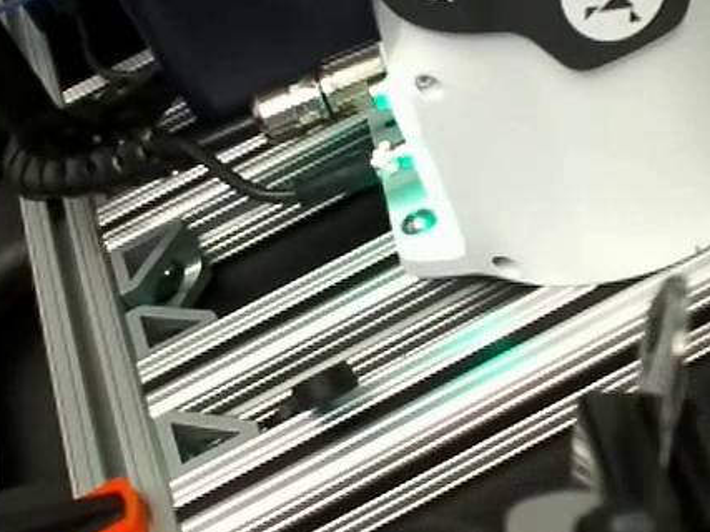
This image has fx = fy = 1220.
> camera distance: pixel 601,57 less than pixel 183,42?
Yes
